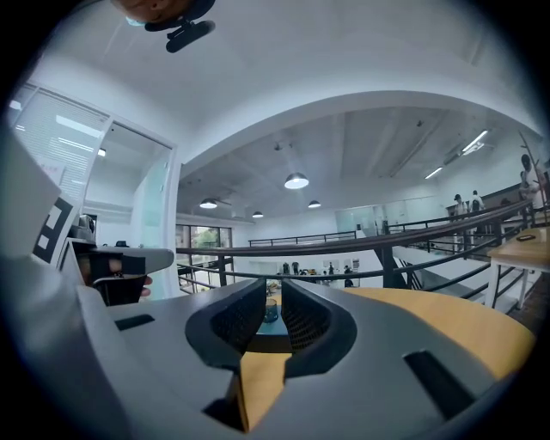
**Question:** Which lies at the greater depth: the cup at (271, 308) or the surface at (226, 102)?
**Answer:** The surface at (226, 102).

**Question:** Figure out the depth difference between the surface at (190, 204) and the closer surface at (263, 107)
Answer in m.
**Answer:** 3.20 m.

**Question:** What distance is the surface at (179, 124) from the camera at (m)?
**Answer:** 1.44 m.

**Question:** Work out whether the surface at (345, 168) or the surface at (344, 154) is the more distant one.
**Answer:** The surface at (345, 168).

